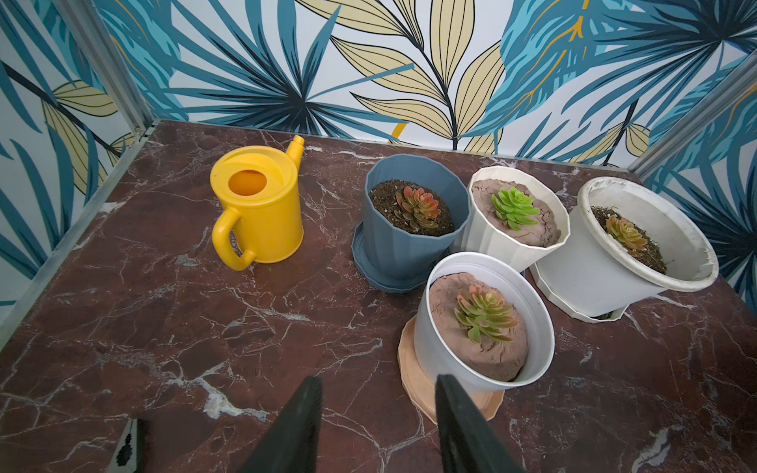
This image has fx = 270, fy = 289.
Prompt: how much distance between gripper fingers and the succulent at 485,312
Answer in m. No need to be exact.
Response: 0.20 m.

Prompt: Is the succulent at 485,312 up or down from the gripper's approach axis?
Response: Down.

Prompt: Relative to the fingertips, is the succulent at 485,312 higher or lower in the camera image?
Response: Higher.

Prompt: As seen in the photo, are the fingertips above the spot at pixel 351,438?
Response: Yes.

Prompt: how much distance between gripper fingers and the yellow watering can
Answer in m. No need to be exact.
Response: 0.30 m.

